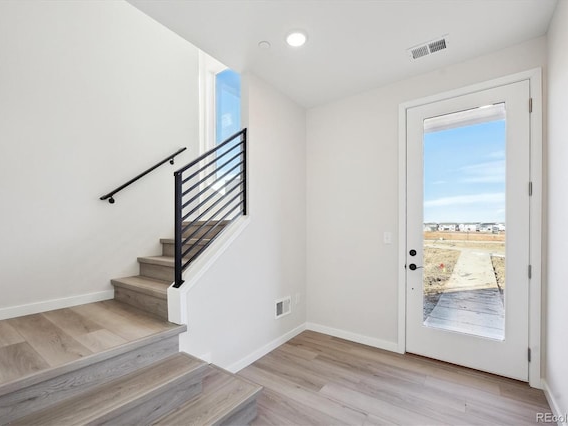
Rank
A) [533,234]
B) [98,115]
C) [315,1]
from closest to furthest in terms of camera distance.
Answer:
[315,1] → [533,234] → [98,115]

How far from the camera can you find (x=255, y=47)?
7.46ft

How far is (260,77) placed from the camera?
276cm

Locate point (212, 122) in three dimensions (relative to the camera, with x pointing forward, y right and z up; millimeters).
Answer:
(4086, -1080, 1364)

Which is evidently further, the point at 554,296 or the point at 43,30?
the point at 43,30

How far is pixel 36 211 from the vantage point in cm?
229

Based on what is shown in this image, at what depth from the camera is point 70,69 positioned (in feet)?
8.19

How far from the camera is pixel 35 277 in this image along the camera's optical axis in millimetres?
2286

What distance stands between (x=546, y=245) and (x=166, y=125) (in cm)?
384

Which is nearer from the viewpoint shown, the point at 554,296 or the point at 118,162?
the point at 554,296

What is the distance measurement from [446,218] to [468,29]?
150 cm

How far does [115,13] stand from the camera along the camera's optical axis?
2.85m

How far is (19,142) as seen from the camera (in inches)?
87.2

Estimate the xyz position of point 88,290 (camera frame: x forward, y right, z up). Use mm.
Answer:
(2574, -1869, -741)

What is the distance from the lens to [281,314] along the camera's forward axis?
9.78 ft

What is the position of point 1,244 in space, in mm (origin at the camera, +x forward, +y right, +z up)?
(2130, -2243, -251)

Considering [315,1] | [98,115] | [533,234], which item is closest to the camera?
[315,1]

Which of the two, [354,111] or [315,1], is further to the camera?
[354,111]

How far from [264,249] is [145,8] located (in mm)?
2122

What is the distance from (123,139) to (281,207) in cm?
183

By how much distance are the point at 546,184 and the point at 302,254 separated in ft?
7.50

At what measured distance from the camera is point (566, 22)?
5.42 ft

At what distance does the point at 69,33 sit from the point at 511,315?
180 inches
